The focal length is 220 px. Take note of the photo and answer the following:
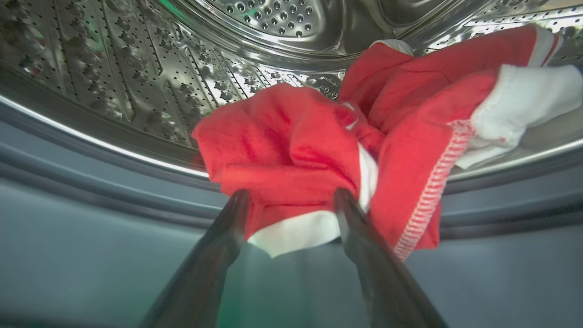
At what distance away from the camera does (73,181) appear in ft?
0.417

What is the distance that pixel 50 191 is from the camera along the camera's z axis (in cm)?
11.9

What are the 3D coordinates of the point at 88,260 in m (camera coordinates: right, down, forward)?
(-0.112, 0.056, 0.113)

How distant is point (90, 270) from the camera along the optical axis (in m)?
0.111

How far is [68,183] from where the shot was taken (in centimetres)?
12.6

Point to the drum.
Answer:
(136, 68)

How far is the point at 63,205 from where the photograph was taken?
0.120m

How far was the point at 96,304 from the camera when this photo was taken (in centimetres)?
10.4

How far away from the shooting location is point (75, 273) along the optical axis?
10.7cm

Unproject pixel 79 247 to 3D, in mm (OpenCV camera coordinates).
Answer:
(-118, 50, 114)

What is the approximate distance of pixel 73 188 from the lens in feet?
0.415

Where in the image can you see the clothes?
[282,141]
